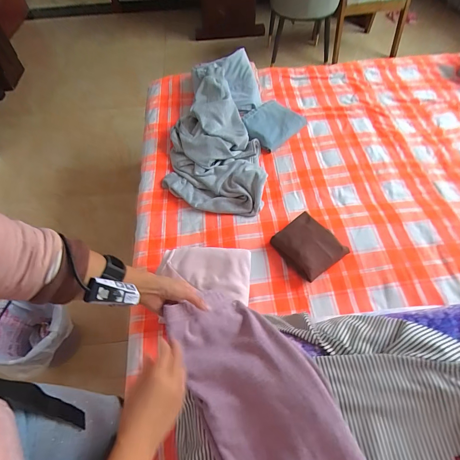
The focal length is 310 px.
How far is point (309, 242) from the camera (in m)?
0.835
